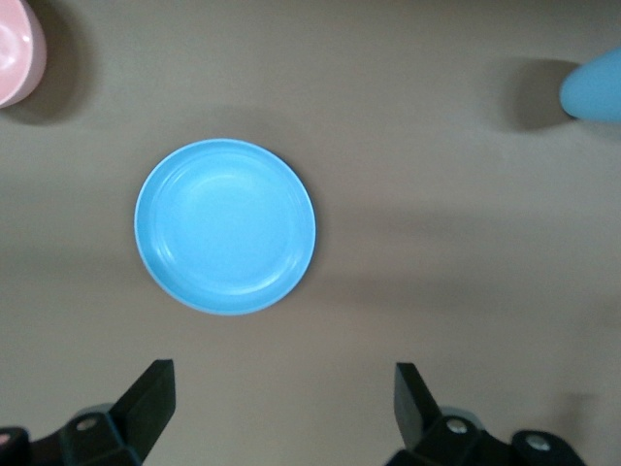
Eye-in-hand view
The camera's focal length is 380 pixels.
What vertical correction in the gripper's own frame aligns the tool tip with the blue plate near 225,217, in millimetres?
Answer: The gripper should go 48 millimetres up.
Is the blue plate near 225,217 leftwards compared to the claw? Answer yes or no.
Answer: Yes
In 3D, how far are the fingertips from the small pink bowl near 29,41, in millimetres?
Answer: Close to 379 millimetres.
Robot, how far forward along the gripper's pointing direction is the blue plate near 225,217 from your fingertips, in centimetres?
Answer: Still 27.2 centimetres.
